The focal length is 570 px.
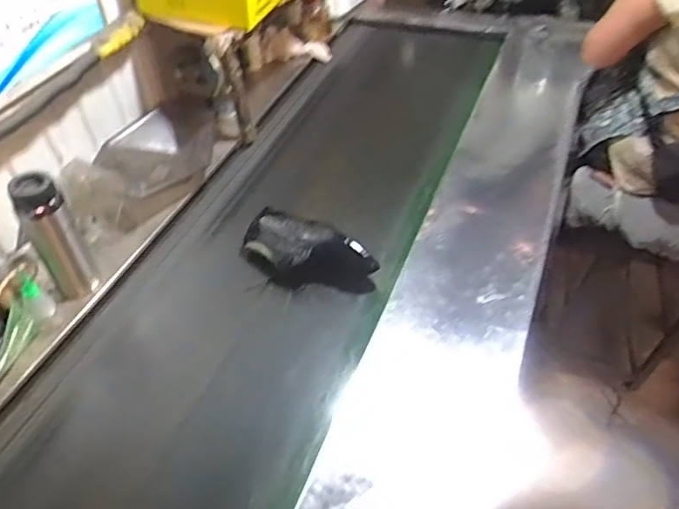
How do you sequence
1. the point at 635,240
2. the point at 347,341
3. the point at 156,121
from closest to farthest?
the point at 347,341, the point at 635,240, the point at 156,121

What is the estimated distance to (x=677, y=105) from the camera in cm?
103.0

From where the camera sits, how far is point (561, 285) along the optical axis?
1.44 metres

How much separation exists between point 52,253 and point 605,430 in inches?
54.95

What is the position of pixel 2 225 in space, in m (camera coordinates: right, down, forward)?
(-0.644, -0.056, 1.053)

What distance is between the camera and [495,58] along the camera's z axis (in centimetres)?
139.5

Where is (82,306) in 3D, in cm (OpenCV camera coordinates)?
(-47.1, 9.5, 101.8)

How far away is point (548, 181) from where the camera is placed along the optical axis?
111.2cm

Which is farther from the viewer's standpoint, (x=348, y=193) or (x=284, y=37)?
(x=284, y=37)

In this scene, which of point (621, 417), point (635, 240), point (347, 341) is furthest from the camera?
point (621, 417)

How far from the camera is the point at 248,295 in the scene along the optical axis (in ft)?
3.45

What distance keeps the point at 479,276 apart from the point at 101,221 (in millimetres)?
724

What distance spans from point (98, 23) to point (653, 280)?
1.46 metres

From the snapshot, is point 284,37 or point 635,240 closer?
point 635,240

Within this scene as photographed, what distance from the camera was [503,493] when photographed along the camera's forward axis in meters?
1.76

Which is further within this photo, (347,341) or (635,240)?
(635,240)

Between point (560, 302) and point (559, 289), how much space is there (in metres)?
0.04

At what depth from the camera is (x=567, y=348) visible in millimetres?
1510

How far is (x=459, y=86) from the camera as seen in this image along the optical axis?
1.33 meters

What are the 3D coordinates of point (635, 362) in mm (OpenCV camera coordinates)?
(767, 280, 1515)

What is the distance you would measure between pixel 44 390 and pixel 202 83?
772 millimetres

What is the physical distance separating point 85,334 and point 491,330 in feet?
2.32

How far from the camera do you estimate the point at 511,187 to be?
1.15 m
